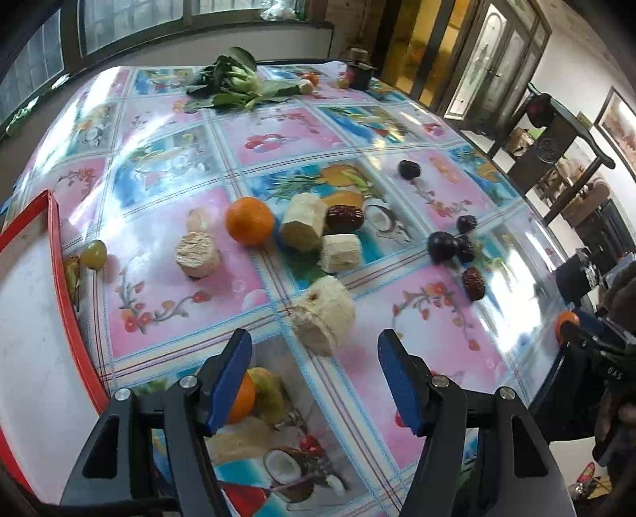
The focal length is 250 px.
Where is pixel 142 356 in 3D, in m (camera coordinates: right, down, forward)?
(-0.116, 0.059, 0.127)

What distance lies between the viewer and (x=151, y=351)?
0.427ft

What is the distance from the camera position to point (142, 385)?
11.7cm

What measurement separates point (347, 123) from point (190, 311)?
0.31 meters

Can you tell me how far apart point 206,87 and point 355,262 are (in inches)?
15.69

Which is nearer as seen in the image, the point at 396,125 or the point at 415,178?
the point at 415,178

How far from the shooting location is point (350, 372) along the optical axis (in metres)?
0.14

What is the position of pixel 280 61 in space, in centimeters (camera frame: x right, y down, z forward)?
(-9.3, -55.7, 47.7)

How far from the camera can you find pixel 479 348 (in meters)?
0.16

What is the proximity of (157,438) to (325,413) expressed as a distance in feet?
0.36

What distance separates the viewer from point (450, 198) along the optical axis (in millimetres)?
251

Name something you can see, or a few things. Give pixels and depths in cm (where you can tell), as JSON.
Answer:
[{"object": "pale cut chunk", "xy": [324, 314], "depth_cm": 12.5}, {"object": "red tray", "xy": [63, 296]}]

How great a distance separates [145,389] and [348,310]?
141mm

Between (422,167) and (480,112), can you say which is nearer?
(422,167)

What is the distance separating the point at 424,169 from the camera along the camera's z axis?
0.891ft

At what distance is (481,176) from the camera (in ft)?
0.96

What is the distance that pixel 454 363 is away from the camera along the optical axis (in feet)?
0.50

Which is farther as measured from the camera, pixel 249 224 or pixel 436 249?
pixel 436 249
